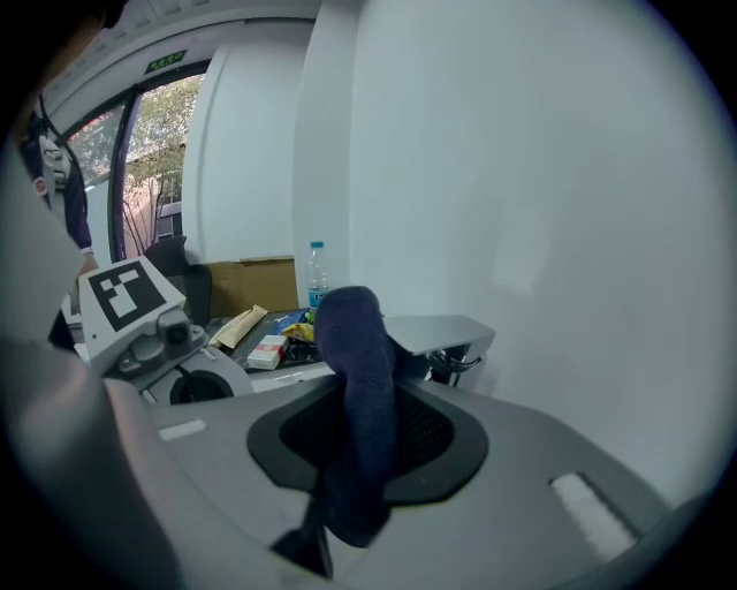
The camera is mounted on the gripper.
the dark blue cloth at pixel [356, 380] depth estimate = 3 inches
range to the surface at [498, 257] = 6 inches
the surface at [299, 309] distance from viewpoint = 21 inches
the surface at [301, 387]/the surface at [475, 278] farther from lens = the surface at [475, 278]
